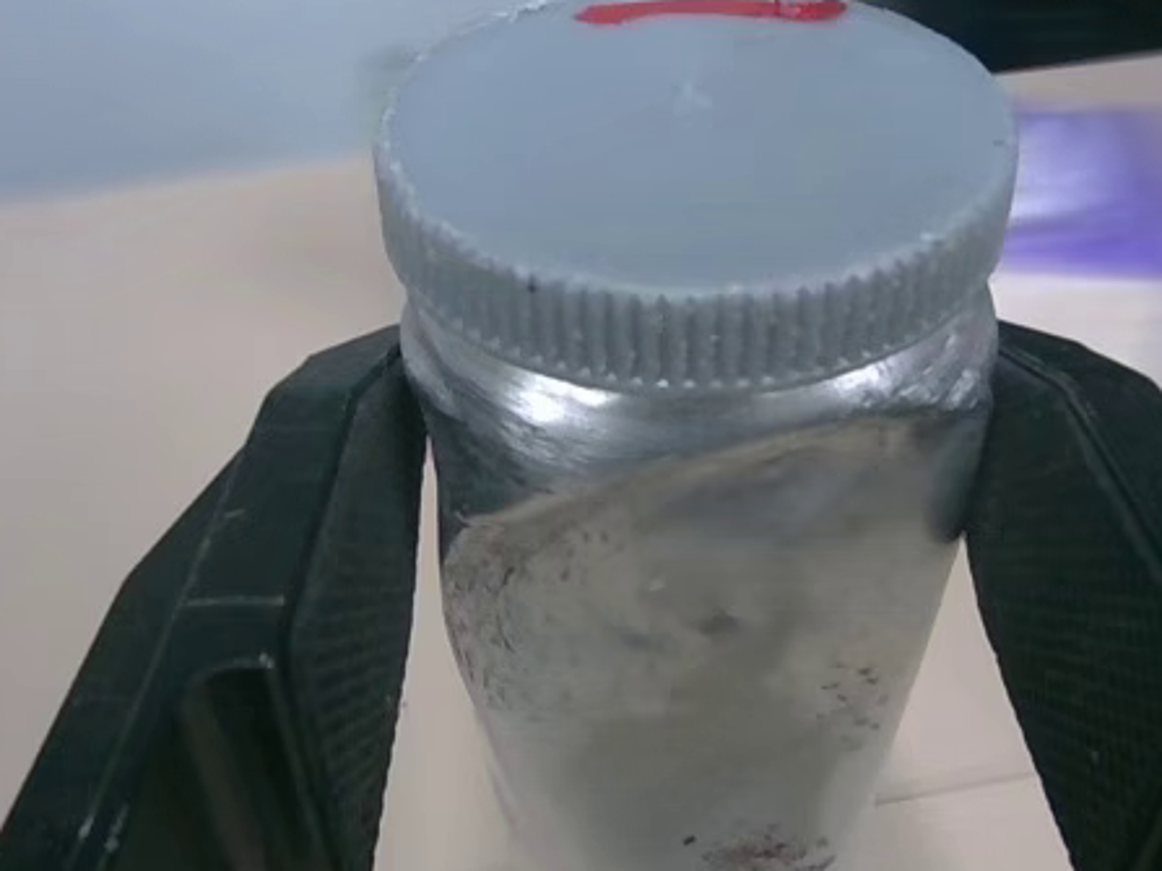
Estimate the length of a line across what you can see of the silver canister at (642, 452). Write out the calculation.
True span ≈ 4.4 cm
Endpoints: (435, 452), (978, 452)
Span in the image = 978 − 435 = 543 px
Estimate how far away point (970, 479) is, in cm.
8.7
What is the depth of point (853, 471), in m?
0.074
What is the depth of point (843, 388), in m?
0.069
